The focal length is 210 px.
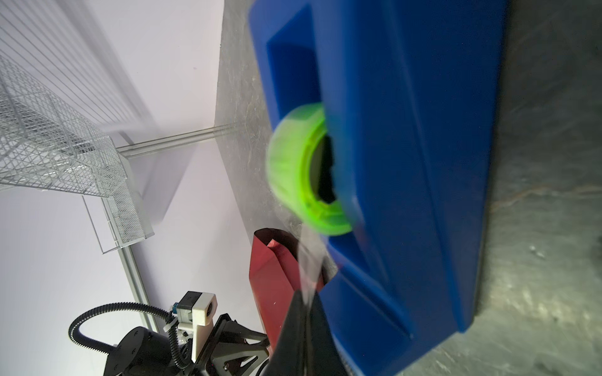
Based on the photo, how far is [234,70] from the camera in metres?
0.343

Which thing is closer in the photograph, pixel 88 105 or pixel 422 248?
pixel 422 248

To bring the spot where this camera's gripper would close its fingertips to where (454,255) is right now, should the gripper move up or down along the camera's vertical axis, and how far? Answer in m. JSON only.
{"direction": "up", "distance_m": 0.023}

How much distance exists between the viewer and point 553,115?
6.5 centimetres

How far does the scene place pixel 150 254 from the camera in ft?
2.409

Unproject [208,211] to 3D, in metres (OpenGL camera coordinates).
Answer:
(-0.374, -0.111, -0.821)

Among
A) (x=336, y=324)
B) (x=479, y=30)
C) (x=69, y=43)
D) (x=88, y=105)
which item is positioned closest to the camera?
(x=479, y=30)

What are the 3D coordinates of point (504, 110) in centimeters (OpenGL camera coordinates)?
(7.1, 2.4, -7.5)

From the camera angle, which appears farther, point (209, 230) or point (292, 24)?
point (209, 230)

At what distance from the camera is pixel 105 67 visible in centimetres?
38.4

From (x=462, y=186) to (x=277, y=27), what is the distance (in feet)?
0.262

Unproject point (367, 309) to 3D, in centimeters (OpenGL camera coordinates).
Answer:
(3.1, -5.8, -10.2)

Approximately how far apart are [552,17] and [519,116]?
0.026 m

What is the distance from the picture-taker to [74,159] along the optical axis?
41.8 centimetres

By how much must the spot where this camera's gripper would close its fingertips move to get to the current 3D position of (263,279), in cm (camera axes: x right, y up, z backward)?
(-6.0, -8.8, -22.3)

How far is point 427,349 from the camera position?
9.3cm

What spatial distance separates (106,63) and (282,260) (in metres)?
0.448

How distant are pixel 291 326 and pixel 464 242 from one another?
7.2 cm

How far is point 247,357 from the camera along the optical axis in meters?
0.335

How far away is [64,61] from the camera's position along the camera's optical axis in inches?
13.56

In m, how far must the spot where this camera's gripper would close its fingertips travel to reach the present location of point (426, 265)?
0.053

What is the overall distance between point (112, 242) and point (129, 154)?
0.896 feet

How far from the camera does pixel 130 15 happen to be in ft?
1.000

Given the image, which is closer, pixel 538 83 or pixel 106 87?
pixel 538 83

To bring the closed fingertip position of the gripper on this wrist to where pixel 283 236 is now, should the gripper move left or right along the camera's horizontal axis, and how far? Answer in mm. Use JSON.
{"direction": "left", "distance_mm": 34}

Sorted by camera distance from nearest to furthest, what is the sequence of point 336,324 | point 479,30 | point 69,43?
1. point 479,30
2. point 336,324
3. point 69,43
